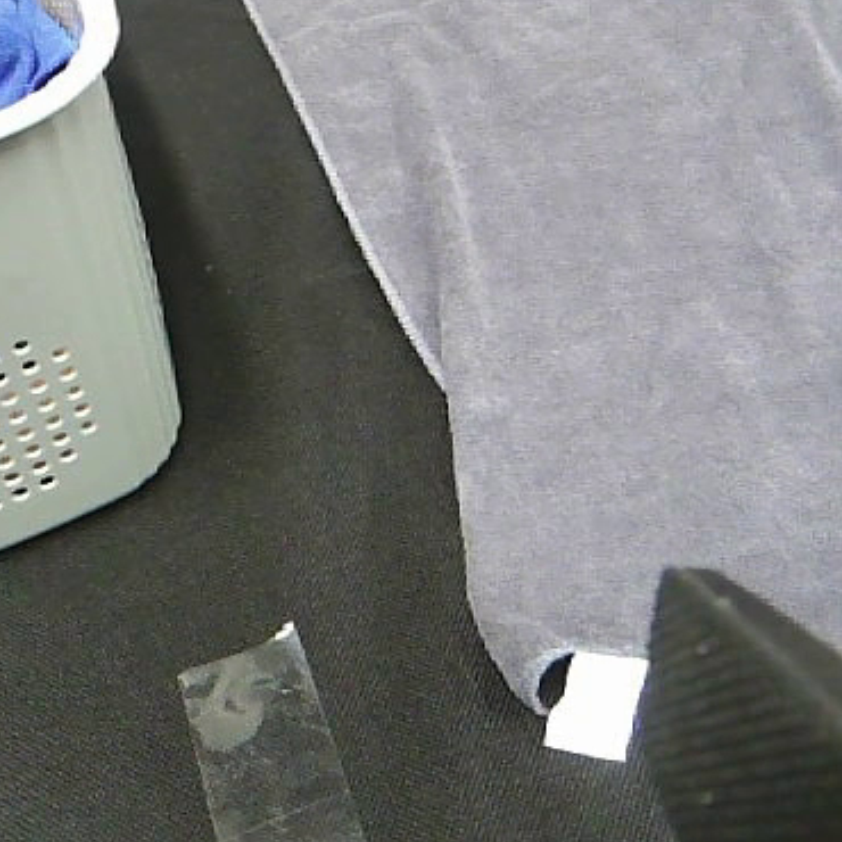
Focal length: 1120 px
To land the fingertips on the small white tag at (590,722), translate the gripper 3.9 inches right, 6.8 inches down and 7.9 inches forward.
From the hand's current position, the towel at (692,235) is to the right.
The depth of the towel at (692,235) is 20.2 inches.
